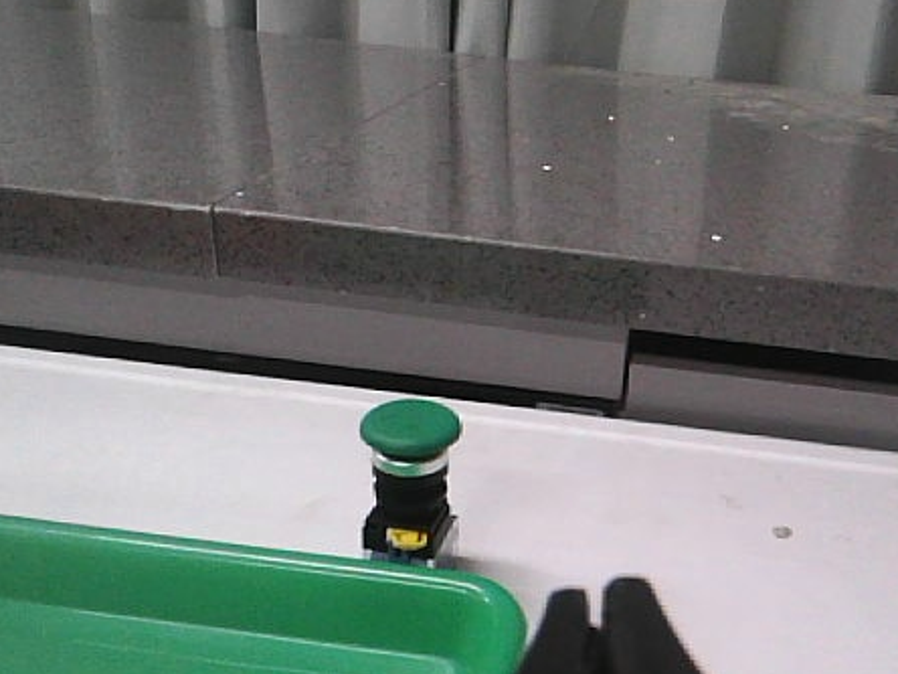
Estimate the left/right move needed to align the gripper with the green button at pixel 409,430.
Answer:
Best guess: 2.9 inches left.
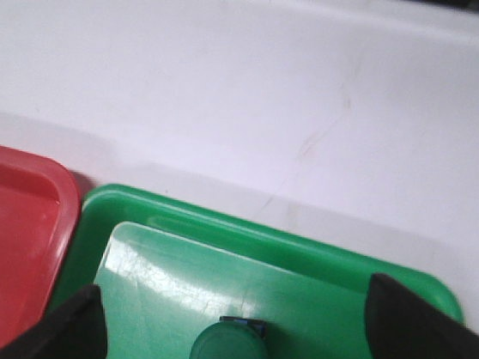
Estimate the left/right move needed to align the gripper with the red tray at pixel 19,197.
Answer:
Best guess: 6.3 inches left.
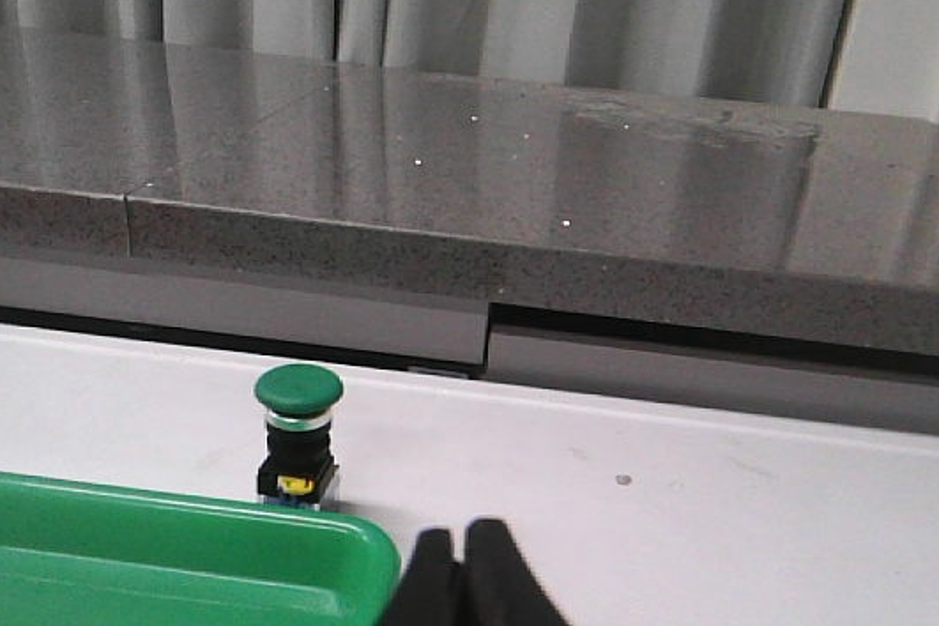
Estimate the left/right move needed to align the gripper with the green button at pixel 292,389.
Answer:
Best guess: 3.0 inches left.
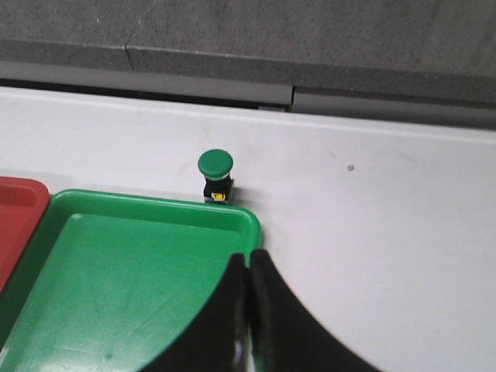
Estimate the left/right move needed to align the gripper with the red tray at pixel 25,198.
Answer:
Best guess: 10.5 inches left.
